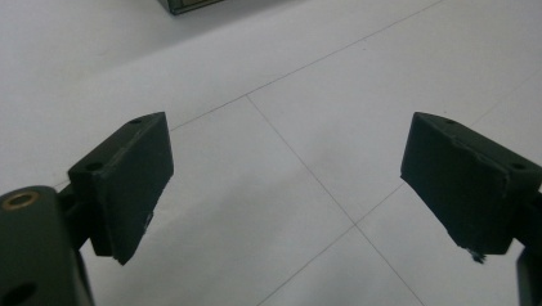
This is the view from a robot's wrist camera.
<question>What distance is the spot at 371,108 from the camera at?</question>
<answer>167 mm.</answer>
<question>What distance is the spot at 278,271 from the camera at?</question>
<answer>116 mm.</answer>
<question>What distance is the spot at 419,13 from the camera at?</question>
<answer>222 mm.</answer>
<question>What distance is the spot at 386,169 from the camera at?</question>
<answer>148 mm.</answer>
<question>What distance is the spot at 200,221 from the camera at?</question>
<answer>122 mm.</answer>
